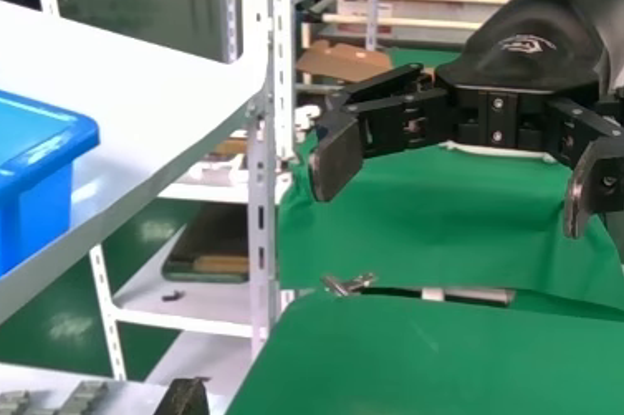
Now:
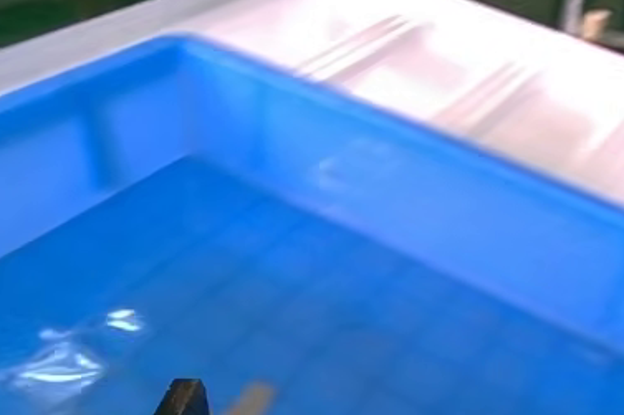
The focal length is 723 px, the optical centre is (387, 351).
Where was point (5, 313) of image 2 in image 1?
out of view
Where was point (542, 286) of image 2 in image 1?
out of view
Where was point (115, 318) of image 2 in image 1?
out of view
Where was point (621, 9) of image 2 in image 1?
hidden
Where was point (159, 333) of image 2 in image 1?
out of view
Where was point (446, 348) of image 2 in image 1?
out of view
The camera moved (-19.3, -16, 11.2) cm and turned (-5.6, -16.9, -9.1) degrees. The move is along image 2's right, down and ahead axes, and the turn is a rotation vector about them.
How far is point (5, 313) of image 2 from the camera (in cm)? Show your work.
In image 1: out of view, so can't triangulate
Depth by eye: about 32.3 cm
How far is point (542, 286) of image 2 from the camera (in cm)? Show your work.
In image 1: out of view, so can't triangulate
Depth by eye: about 36.4 cm
